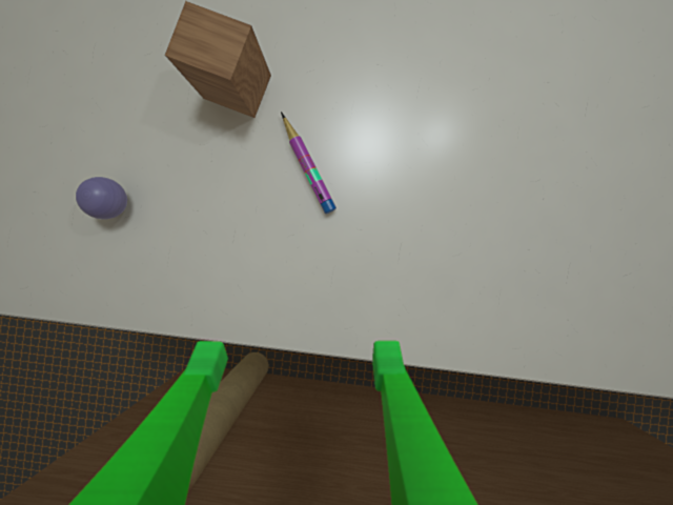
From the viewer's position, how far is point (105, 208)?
31.7 cm

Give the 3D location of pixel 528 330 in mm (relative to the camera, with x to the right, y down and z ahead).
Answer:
(202, 82, 340)

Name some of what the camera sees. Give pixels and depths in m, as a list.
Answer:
- marker (309, 168): 0.333 m
- block (220, 59): 0.273 m
- ball (101, 198): 0.312 m

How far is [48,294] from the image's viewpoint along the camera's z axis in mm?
351

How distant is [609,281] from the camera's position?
0.339 m

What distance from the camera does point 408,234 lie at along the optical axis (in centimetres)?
34.4

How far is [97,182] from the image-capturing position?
31.3cm

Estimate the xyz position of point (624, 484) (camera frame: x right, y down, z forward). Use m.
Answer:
(0.617, 0.497, 0.694)

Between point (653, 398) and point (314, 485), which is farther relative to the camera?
point (653, 398)

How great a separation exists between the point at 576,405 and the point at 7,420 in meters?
1.883

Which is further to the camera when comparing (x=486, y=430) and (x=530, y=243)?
(x=486, y=430)

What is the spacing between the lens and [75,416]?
42.60 inches

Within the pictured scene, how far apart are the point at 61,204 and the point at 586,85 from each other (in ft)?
1.891

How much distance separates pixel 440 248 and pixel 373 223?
75mm

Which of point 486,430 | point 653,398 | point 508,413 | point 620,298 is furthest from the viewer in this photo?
point 653,398

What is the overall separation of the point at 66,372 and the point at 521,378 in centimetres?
135.3

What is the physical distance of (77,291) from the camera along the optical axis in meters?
0.351

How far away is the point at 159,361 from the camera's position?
1078mm
